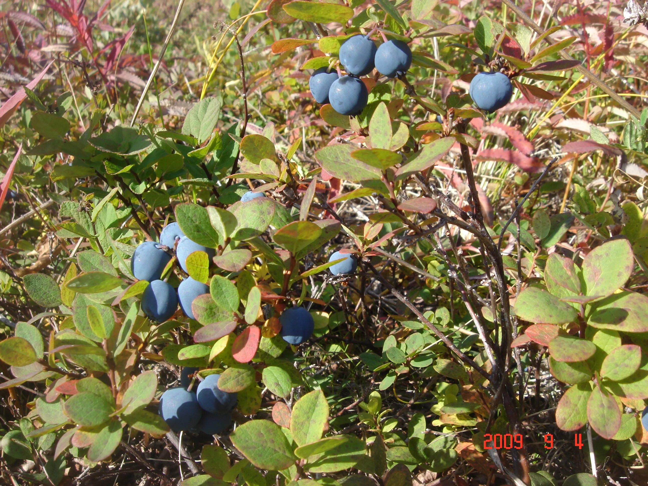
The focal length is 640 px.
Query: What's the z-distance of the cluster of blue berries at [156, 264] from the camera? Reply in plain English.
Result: From the viewpoint of this photo, the cluster of blue berries at [156, 264] is 0.181 meters away.
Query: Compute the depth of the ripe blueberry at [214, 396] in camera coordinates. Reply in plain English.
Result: The distance between the lens and the ripe blueberry at [214, 396] is 0.176 meters.
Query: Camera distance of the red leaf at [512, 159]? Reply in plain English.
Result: The red leaf at [512, 159] has a depth from the camera of 0.260 meters.
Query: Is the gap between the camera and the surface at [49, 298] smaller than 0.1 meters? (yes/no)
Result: No
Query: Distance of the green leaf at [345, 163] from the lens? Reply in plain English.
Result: The green leaf at [345, 163] sits 0.165 meters from the camera.
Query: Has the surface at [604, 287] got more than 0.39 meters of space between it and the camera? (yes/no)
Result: No
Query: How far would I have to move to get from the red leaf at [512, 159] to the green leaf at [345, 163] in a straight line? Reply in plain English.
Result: Taking depth into account, the red leaf at [512, 159] and the green leaf at [345, 163] are 0.119 meters apart.
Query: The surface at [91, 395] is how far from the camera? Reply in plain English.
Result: The camera is separated from the surface at [91, 395] by 0.156 meters.
